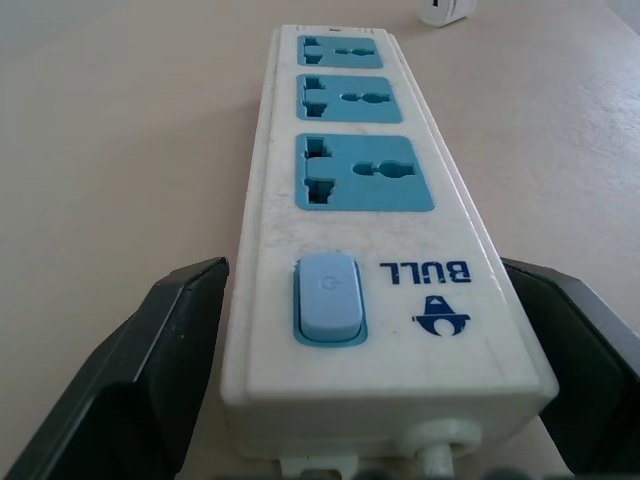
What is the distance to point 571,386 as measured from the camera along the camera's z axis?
2.80 inches

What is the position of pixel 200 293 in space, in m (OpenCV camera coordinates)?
(-0.026, 0.011, 0.085)

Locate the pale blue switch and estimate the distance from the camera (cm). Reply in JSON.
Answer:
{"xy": [328, 296], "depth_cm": 7.0}

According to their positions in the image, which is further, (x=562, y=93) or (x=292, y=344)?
(x=562, y=93)

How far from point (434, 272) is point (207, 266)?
0.168 feet

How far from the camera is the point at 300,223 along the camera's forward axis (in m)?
0.09

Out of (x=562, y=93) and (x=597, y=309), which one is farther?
(x=562, y=93)

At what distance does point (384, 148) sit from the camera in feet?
0.35

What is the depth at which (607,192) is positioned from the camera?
0.15m

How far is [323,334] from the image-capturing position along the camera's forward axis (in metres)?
0.07

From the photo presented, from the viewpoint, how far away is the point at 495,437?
7.2 centimetres

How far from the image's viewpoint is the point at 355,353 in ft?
0.22

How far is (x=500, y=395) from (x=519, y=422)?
11 millimetres

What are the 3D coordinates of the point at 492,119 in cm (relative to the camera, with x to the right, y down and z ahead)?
(8.5, -6.0, 19.2)

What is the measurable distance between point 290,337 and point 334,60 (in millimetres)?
114

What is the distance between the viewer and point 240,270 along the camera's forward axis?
0.08m

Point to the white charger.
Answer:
(444,11)

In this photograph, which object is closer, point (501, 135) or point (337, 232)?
point (337, 232)

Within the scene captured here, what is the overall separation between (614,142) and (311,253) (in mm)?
175
